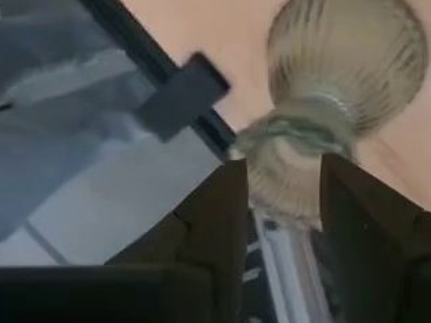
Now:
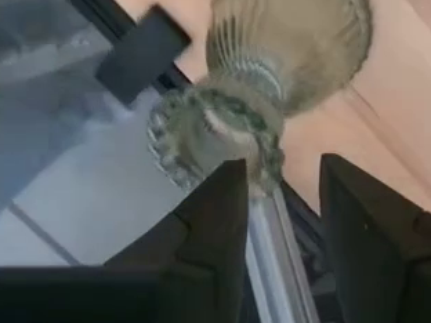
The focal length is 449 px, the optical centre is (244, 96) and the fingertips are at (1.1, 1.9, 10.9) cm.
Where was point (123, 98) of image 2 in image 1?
[160, 132]
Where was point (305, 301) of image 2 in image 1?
[325, 318]
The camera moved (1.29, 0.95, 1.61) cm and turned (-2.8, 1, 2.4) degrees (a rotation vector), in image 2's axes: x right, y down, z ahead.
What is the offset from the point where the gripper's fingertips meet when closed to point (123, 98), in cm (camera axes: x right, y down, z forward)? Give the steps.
Same point in image 1: (160, 132)
Lens distortion: small
With the camera's turn undone = (160, 132) rotated by (2.8, -1, -2.4) degrees = (153, 114)
Parallax in x = 153 - 123 = 30 px
Pixels from centre = 153 - 244 = -91 px
Depth = (focal length * move right - pixels from centre * move ahead) / parallax = (449 * 1.29 - (-91) * 1.61) / 30 = (579.21 - (-146.51)) / 30 = 725.72 / 30 = 24.2 cm
Right of the camera = (x - centre x) * depth / focal length = (123 - 244) * 24.2 / 449 = -6.5 cm
Down from the camera = (y - centre y) * depth / focal length = (98 - 96) * 24.2 / 449 = 0.1 cm
Offset = (right, down, depth) - fingertips = (-6.5, 0.1, 24.2) - (1.1, 1.9, 10.9) = (-7.6, -1.8, 13.3) cm
If I closed now, would that point be between the fingertips? no
